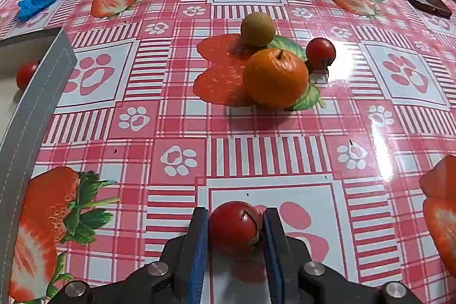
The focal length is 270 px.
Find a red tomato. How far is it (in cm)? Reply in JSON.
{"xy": [234, 231], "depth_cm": 10.7}
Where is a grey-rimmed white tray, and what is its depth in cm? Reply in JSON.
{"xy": [18, 156], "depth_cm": 12.1}
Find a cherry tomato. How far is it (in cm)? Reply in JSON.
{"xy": [321, 53], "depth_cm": 17.1}
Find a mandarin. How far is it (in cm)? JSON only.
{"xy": [276, 77], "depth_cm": 14.3}
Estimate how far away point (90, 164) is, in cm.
14.1
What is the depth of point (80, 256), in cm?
11.4
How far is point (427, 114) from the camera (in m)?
0.166
